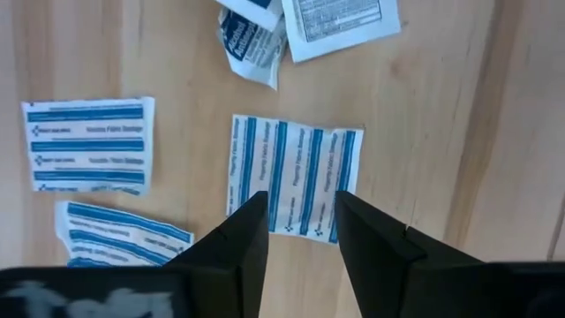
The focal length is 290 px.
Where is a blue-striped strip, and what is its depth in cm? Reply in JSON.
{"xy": [319, 132], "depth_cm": 14.1}
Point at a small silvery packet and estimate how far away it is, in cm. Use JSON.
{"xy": [253, 45], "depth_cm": 13.7}
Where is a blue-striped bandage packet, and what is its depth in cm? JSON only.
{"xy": [293, 159], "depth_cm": 14.6}
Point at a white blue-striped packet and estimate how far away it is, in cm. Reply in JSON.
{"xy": [110, 238], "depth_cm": 17.3}
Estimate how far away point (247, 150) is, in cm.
14.9
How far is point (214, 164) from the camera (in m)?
0.154
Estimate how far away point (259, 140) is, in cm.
14.7
